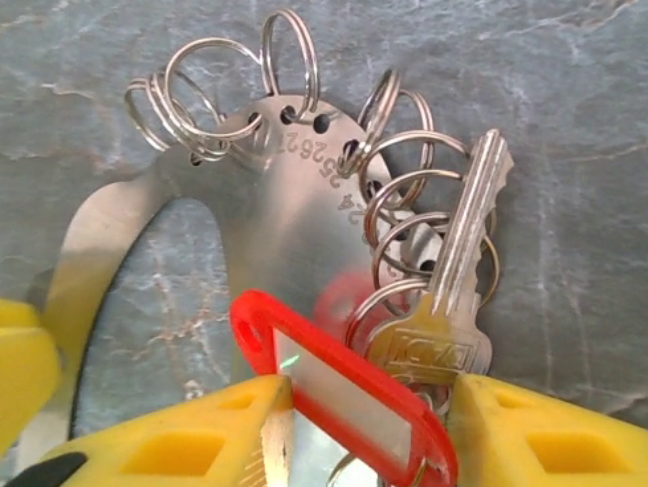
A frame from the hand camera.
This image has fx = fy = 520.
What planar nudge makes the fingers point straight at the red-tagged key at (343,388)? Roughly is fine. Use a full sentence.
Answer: Relative to where the gripper currently aims, the red-tagged key at (343,388) lies 1cm left and 1cm up.
